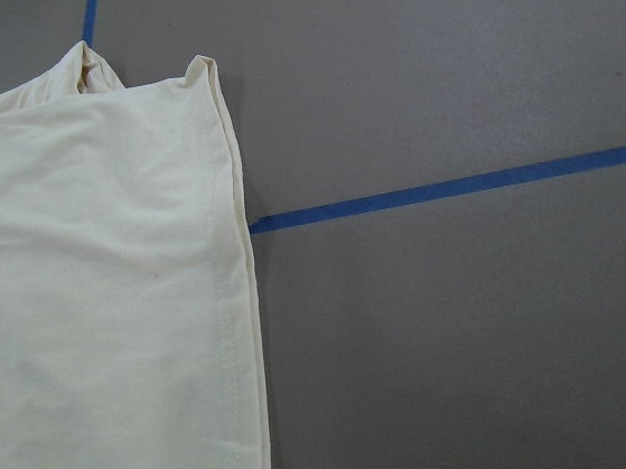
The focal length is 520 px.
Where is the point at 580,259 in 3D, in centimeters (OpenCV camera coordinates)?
(13.7, 1.3, 26.2)

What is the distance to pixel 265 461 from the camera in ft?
0.861

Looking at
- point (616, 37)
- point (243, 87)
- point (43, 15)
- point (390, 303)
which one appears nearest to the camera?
point (390, 303)

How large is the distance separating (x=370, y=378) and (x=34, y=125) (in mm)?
312

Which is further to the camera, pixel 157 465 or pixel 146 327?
pixel 146 327

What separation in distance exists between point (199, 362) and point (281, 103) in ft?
0.574

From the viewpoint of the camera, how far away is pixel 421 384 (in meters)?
0.261

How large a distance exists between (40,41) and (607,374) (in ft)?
1.573

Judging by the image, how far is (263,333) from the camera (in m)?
0.293

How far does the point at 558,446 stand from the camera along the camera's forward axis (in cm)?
23.6

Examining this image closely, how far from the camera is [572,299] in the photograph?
257 millimetres

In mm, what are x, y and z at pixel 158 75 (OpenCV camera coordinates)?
(-117, -120, 392)

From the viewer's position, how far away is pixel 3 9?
472 millimetres

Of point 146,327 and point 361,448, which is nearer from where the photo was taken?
point 361,448

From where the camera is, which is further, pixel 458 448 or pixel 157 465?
pixel 157 465

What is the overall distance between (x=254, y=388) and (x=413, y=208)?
0.434 ft

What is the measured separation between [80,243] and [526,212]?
270mm

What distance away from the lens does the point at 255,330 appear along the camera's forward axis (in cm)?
29.2

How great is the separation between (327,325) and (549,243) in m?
0.126

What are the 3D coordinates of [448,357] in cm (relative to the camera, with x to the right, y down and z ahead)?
(6.9, 6.2, 26.2)

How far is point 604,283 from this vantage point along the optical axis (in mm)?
255

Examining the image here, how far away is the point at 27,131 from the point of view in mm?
393

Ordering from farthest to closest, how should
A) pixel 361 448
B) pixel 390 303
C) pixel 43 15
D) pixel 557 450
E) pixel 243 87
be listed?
1. pixel 43 15
2. pixel 243 87
3. pixel 390 303
4. pixel 361 448
5. pixel 557 450
